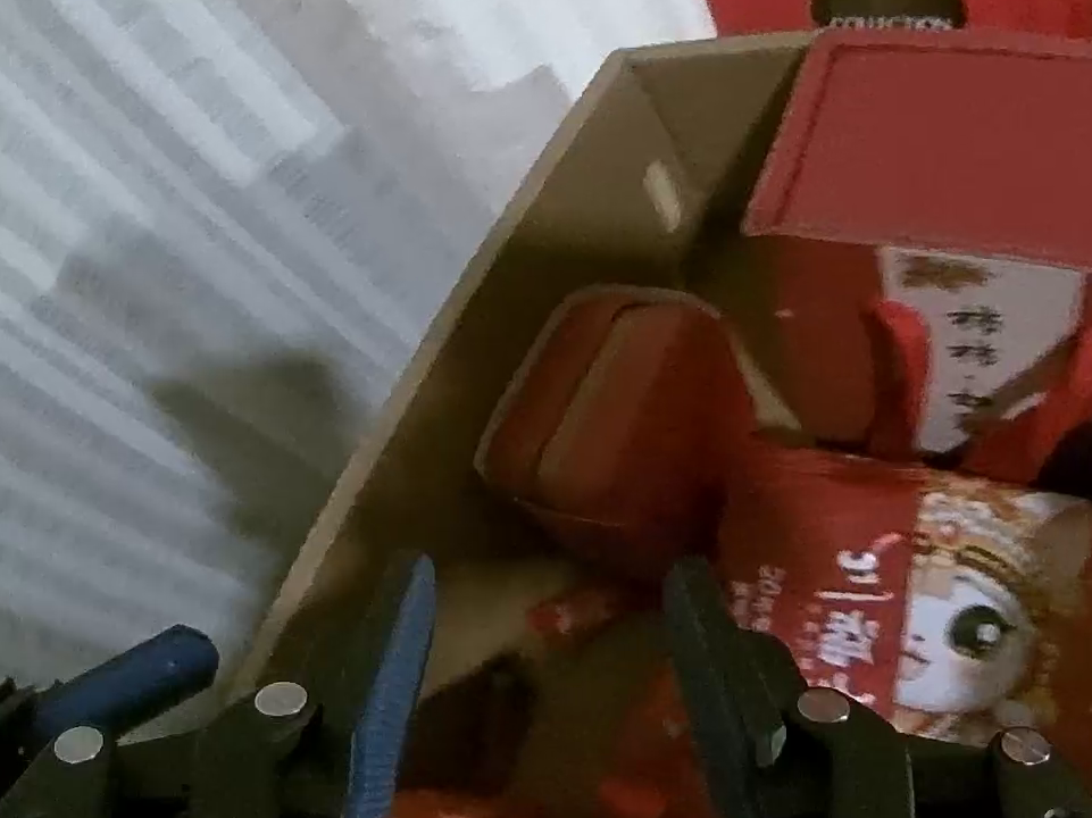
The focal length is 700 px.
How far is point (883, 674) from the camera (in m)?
0.165
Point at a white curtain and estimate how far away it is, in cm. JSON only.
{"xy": [109, 31], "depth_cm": 21.2}
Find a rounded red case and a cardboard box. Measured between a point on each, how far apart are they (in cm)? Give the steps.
Rounded red case: pixel (609, 417), depth: about 20.8 cm
Cardboard box: pixel (450, 360), depth: about 21.5 cm
Gap across the image: about 5.1 cm
Depth gap = 21.5 - 20.8 = 0.7 cm
Total distance = sqrt(gap across the image^2 + depth gap^2) = sqrt(5.1^2 + 0.7^2) = 5.1 cm
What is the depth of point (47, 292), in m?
0.272
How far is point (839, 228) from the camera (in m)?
0.156
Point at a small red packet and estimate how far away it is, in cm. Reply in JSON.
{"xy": [586, 610], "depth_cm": 25.4}
